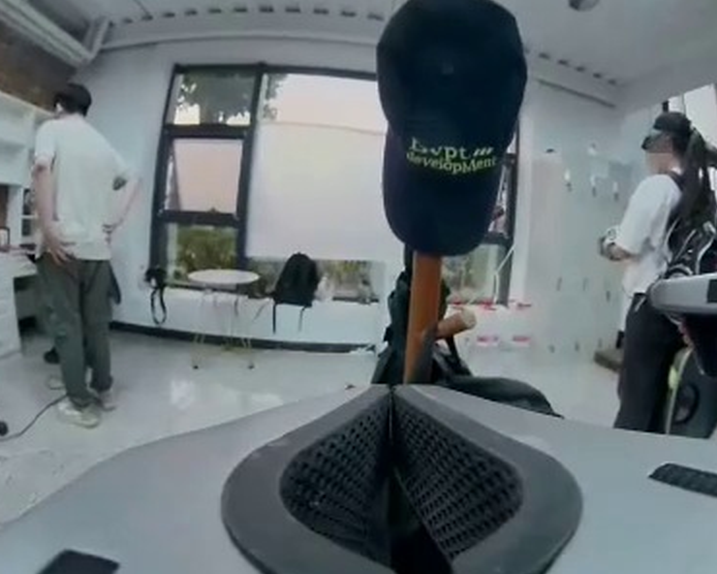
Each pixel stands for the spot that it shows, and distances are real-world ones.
The segment joining the spot at pixel [529, 334] and the spot at pixel [475, 16] has a length of 2.7 m.
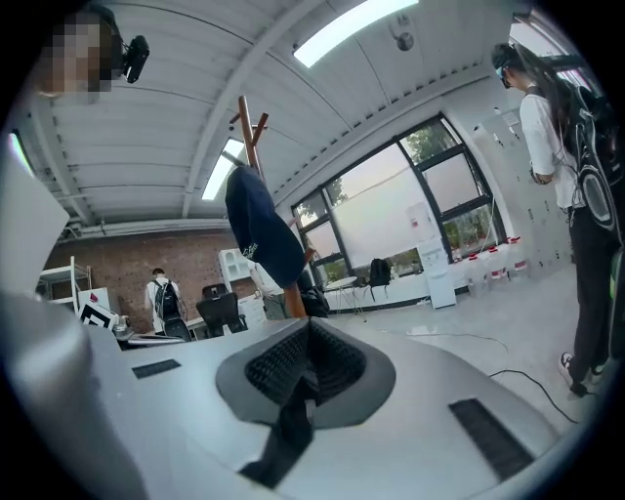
The segment joining the spot at pixel [331, 206] and the spot at pixel [346, 114] has a length of 1.6 m.
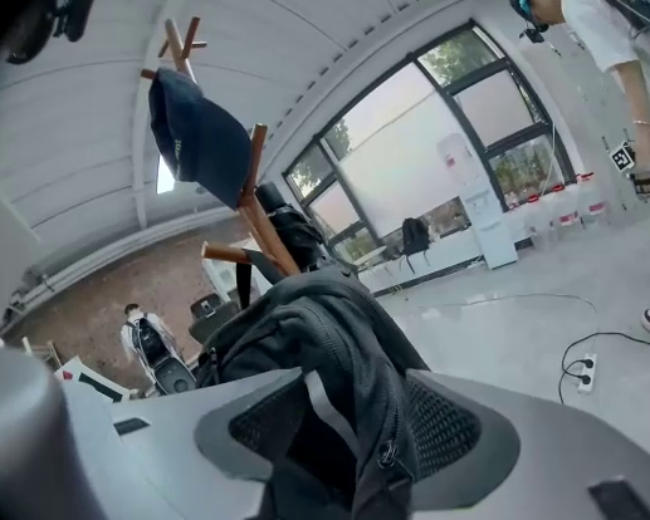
The segment joining the spot at pixel [288, 124] and the spot at pixel [233, 307] has a length of 2.5 m.
